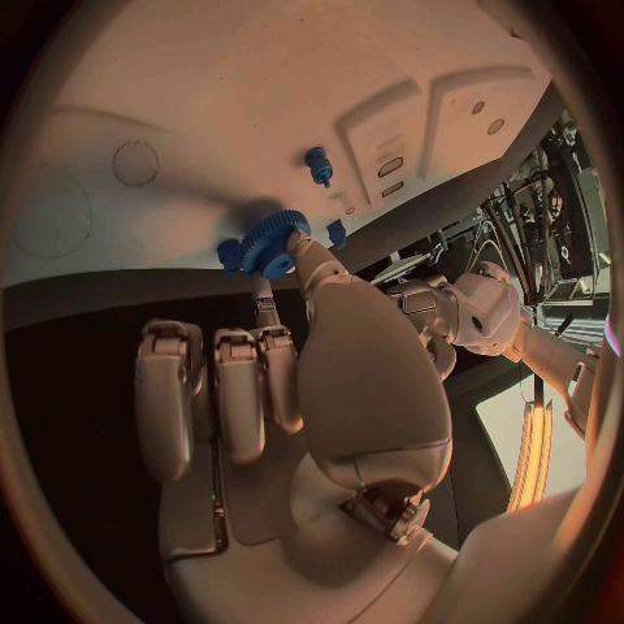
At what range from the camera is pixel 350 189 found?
0.468 feet

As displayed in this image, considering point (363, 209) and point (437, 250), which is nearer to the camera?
point (363, 209)

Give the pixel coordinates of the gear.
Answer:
[273,239]

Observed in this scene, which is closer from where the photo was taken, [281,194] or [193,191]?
[193,191]

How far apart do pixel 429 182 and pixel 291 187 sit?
0.17 meters

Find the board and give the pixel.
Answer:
(234, 105)

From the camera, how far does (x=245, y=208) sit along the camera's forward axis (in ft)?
0.38

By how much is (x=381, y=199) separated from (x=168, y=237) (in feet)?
0.65

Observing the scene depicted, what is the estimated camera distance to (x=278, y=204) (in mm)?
130

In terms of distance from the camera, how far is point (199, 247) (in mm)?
129

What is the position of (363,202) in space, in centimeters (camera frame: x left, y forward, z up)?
(-6.1, 17.1, 9.5)

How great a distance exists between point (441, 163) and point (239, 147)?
0.598 ft

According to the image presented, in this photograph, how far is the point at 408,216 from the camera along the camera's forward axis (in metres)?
0.26

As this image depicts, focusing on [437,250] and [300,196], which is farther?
[437,250]

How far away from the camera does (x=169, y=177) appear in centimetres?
6.3

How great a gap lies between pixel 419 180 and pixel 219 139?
190mm

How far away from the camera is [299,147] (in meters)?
0.09

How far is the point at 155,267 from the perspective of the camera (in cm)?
11.6

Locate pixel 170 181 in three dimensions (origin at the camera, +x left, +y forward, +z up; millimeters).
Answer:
(71, 65, 55)
